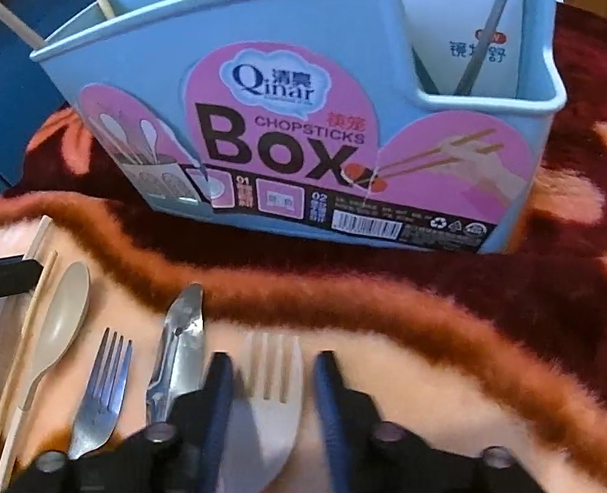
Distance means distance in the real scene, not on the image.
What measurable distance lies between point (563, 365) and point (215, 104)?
0.478ft

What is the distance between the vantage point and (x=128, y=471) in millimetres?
60

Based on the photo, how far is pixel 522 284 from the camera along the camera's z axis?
0.12 m

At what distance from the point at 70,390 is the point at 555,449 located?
19.8 cm

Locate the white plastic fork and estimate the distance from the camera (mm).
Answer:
[269,404], 118 mm

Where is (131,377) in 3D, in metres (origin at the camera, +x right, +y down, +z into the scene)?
(-0.070, 0.053, 0.134)

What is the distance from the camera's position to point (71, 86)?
0.384ft

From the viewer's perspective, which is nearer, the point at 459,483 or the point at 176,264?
the point at 459,483

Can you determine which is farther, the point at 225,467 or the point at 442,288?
the point at 442,288

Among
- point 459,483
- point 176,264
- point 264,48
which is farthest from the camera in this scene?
point 176,264

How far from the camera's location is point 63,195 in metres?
0.21

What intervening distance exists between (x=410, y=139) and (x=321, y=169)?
0.03 meters

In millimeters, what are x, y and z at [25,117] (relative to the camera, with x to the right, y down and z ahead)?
(-489, -243, 498)

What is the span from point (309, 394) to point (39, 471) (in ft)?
0.29

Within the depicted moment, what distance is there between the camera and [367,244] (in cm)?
15.0

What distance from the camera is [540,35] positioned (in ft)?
0.30

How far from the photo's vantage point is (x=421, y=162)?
10.7 cm

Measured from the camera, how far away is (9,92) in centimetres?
45.0
